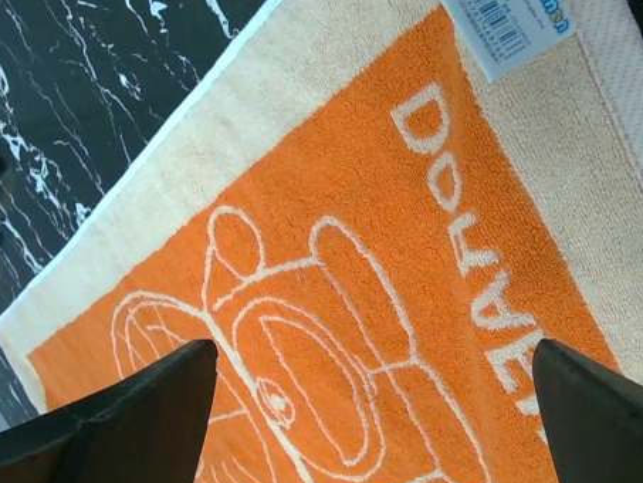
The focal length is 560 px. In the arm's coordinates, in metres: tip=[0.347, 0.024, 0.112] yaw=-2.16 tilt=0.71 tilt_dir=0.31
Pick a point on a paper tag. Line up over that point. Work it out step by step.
Paper tag: pixel (503, 4)
Where the gripper would land: (511, 237)
Offset right in the picture ≈ -0.004 m
Offset up in the picture ≈ 0.084 m
Picture right, in the arm's axes = (cos(yaw), sin(yaw)) = (cos(-2.16), sin(-2.16)) = (-0.556, -0.831)
Picture up, in the arm's axes = (-sin(yaw), cos(yaw)) = (0.831, -0.556)
Move = offset right * picture right + offset up * picture up = -0.004 * (-0.556, -0.831) + 0.084 * (0.831, -0.556) = (0.072, -0.043) m
New position = tip + move = (0.347, 0.024) + (0.072, -0.043) = (0.419, -0.019) m
Length of the move = sqrt(0.072^2 + (-0.043)^2) = 0.084 m
Already lined up (within 0.02 m)? 0.084 >= 0.02, so no
